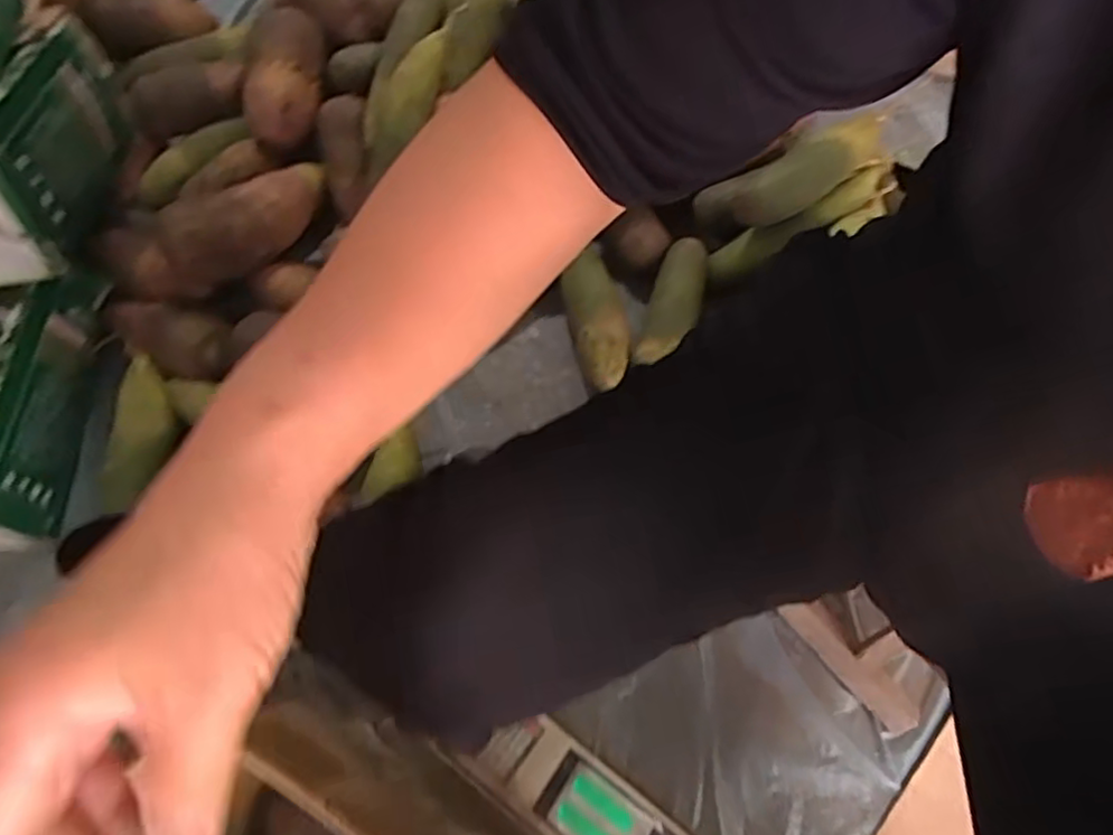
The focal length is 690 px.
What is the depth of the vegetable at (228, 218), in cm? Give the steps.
Edges: (162, 250), (322, 199)
Actual span ~ 18.0 cm
Apparent span = sqrt((322 - 162)**2 + (250 - 199)**2) = 168 px
Distance = focal length * actual span / apparent span = 690 * 18.0 / 168 = 73.9 cm
